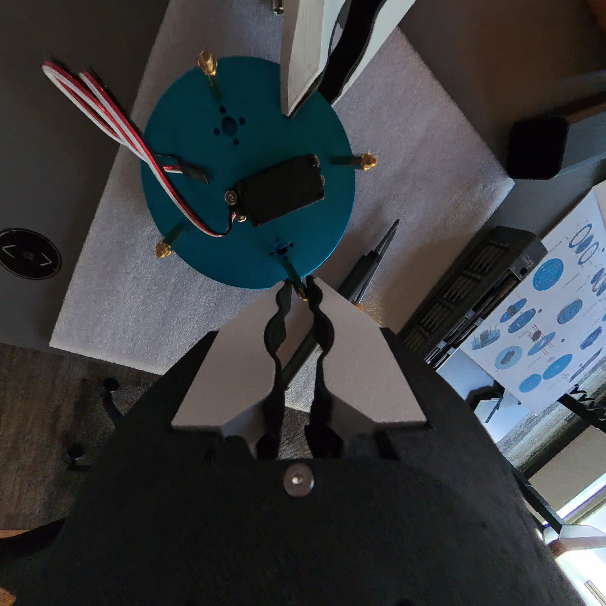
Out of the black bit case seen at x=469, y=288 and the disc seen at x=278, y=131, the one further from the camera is the black bit case.
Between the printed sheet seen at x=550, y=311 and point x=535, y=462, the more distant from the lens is point x=535, y=462.
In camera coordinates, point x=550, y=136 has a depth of 19.2cm.
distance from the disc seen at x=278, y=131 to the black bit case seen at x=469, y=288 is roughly 22.1cm
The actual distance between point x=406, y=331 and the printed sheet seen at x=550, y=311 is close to 20.9cm.
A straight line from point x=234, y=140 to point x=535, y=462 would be 351.8cm long.
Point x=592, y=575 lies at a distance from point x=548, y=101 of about 371.9cm.
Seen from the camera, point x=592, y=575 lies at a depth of 207.2cm.
